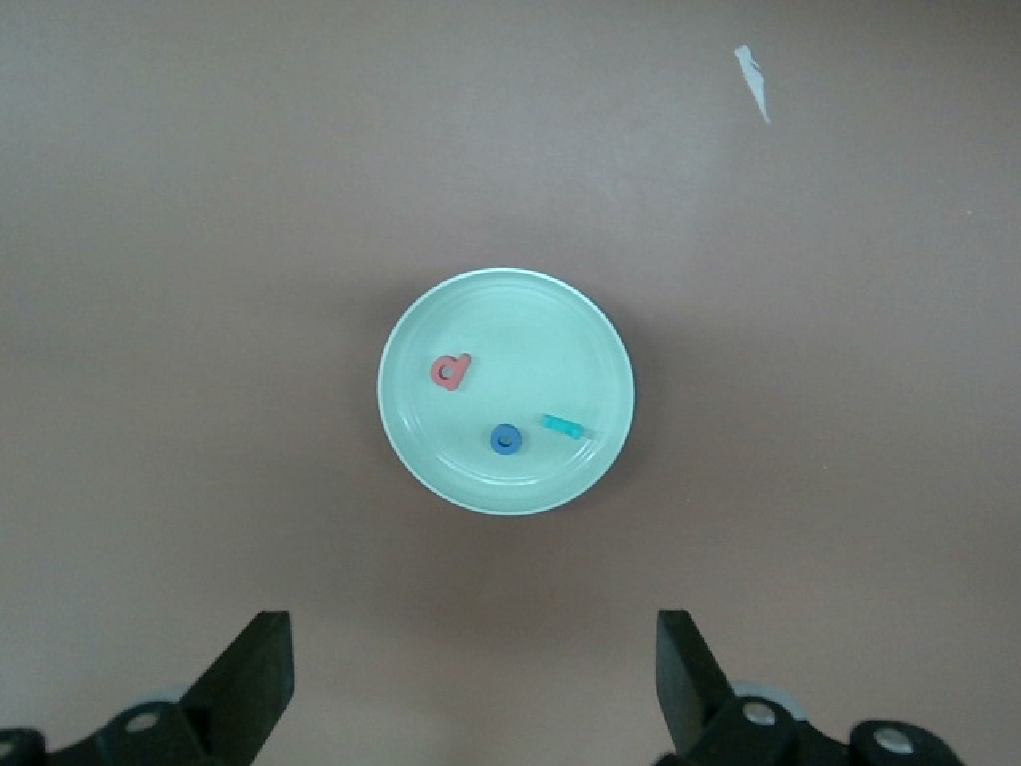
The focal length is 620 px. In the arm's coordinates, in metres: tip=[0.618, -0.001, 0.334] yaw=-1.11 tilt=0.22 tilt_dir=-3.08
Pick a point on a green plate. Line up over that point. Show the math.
Green plate: pixel (527, 329)
Going straight down, the gripper lands at: (539, 344)
Offset right in the image ≈ -0.010 m
Offset up in the image ≈ 0.012 m
Image right, in the arm's axes = (cos(yaw), sin(yaw)) = (cos(-1.11), sin(-1.11)) = (0.445, -0.896)
Image up, in the arm's axes = (-sin(yaw), cos(yaw)) = (0.896, 0.445)
Move = offset right × image right + offset up × image up = -0.010 × (0.445, -0.896) + 0.012 × (0.896, 0.445) = (0.006, 0.014) m
Target = tip + move = (0.618, -0.001) + (0.006, 0.014) = (0.624, 0.013) m
Length of the move = √(0.006² + 0.014²) = 0.015 m
Lined up before moving (within 0.02 m)? 0.015 < 0.02, so yes
